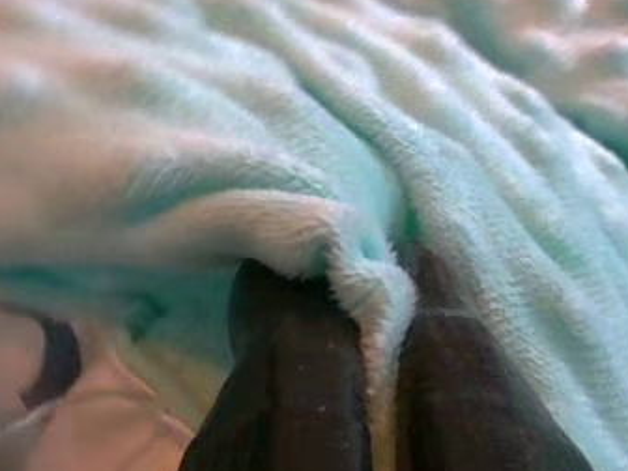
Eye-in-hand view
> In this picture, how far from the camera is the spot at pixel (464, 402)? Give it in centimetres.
6.7cm
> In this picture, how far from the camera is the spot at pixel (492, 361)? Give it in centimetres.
7.2cm
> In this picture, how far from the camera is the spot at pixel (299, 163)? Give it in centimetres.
9.1cm
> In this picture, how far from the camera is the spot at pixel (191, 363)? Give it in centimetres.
10.6cm
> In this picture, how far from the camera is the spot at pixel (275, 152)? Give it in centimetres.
9.2cm
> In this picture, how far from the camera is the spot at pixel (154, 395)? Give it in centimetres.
11.1cm
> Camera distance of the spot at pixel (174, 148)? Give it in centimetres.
8.9cm
